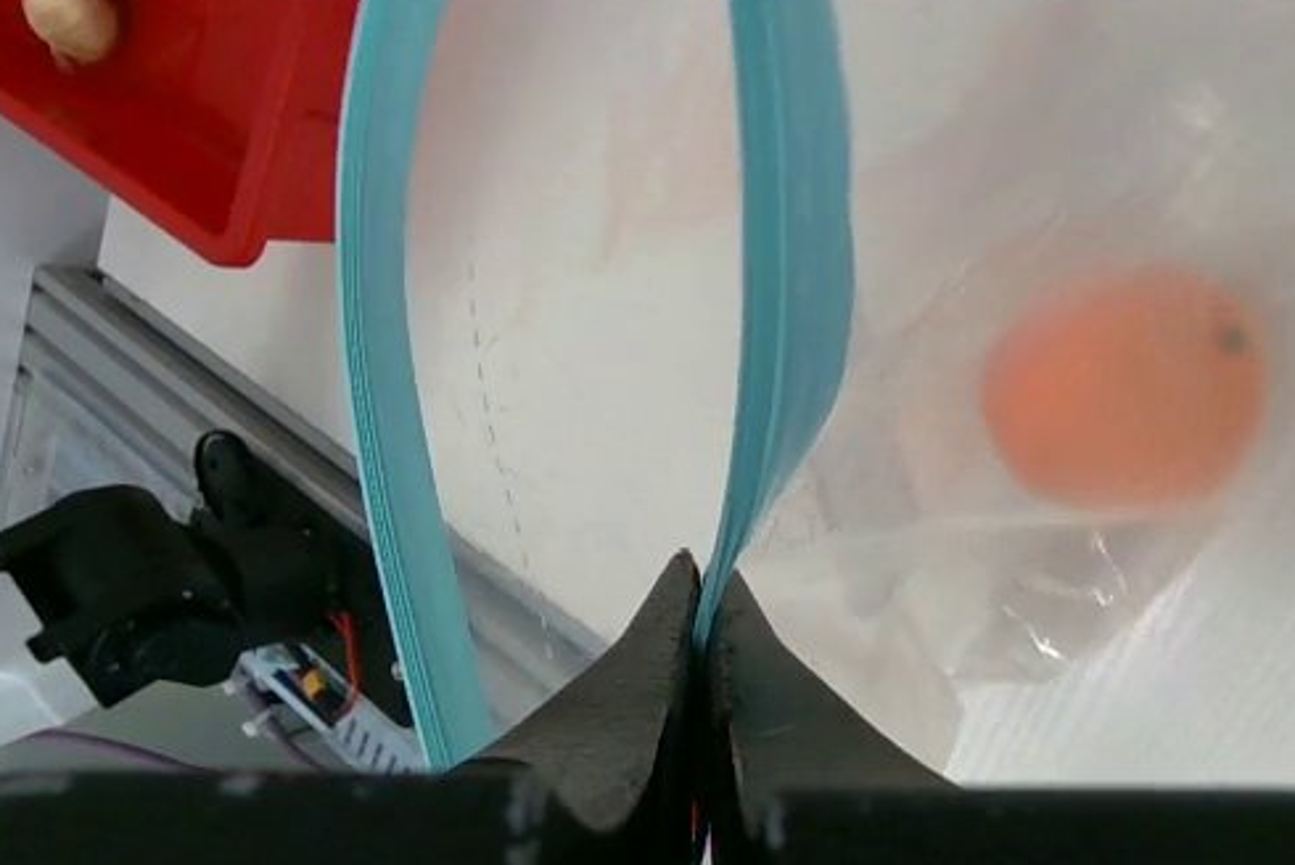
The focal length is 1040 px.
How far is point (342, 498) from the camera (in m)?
0.540
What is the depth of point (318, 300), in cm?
54.1
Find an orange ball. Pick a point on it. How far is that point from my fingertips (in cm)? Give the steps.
Where the fingertips would meet: at (693, 634), depth ~ 14.9 cm
Orange ball: at (1127, 390), depth ~ 34.6 cm
Forward = object depth - fingertip depth = 34.6 - 14.9 = 19.7 cm
Right of the fingertips ~ 14.4 cm
Down from the fingertips ~ -5.9 cm
Distance = sqrt(forward**2 + right**2 + down**2) = sqrt(19.7**2 + 14.4**2 + (-5.9)**2) = 25.1 cm
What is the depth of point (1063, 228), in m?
0.351
